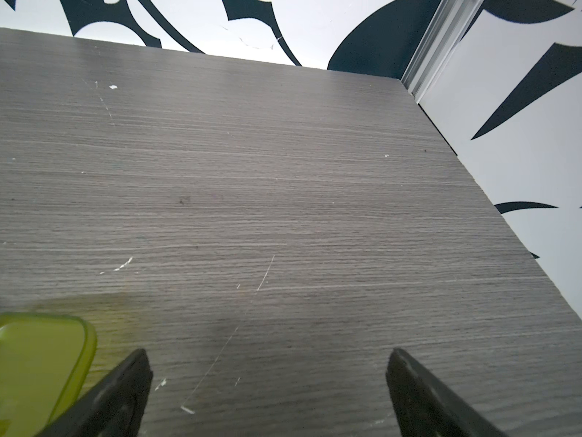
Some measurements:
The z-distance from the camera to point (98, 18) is 0.327 metres.
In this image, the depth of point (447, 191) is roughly 0.270 metres.
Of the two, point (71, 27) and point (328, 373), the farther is point (71, 27).
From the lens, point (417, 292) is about 0.184 metres away.
